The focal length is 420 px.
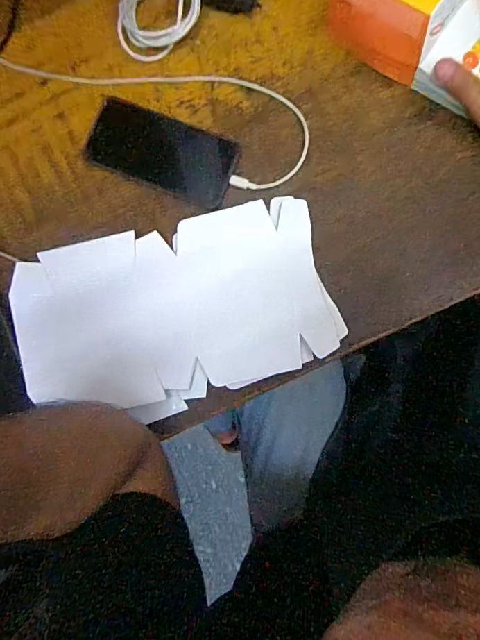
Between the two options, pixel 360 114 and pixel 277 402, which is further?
pixel 277 402

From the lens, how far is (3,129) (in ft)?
1.548

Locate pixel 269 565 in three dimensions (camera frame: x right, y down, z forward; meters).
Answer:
(0.032, 0.269, 0.458)

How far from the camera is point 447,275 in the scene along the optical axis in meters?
0.424

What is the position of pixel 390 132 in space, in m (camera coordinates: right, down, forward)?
(0.157, -0.195, 0.435)

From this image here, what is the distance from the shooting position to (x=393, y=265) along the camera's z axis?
43.4 cm

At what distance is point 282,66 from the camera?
1.479ft

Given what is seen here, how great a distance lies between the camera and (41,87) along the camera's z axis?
0.474 meters

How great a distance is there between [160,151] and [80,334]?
0.217 metres

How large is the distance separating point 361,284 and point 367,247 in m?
0.039

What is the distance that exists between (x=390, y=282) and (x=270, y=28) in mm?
304

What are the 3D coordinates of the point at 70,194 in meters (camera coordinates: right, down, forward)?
(-0.186, -0.138, 0.457)

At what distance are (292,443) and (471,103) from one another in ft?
1.318

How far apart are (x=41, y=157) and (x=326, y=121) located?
0.312 metres

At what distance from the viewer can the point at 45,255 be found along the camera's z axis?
0.443 m

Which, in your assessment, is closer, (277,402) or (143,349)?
(143,349)

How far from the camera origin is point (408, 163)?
1.410ft

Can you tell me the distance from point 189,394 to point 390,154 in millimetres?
325

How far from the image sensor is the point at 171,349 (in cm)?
43.8

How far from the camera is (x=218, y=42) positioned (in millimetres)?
454
